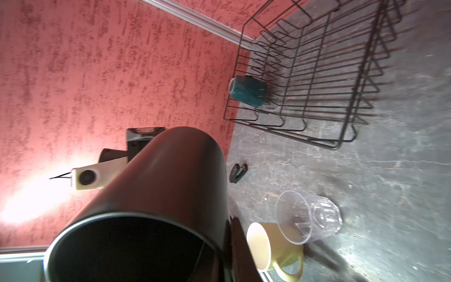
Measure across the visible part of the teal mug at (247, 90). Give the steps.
True span: about 8.2 cm
Endpoints: (243, 102), (252, 77)
Span in the image = sqrt((252 - 243)^2 + (102 - 77)^2) = 27 px
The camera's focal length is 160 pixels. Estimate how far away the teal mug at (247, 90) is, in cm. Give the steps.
Depth = focal length * true span / span in the image = 160 * 8.2 / 27 = 48.6 cm
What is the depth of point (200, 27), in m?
0.715
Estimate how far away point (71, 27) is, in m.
0.568
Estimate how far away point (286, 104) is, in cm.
46.8
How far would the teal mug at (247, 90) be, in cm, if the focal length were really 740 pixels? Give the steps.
Depth = focal length * true span / span in the image = 740 * 8.2 / 27 = 224.7 cm
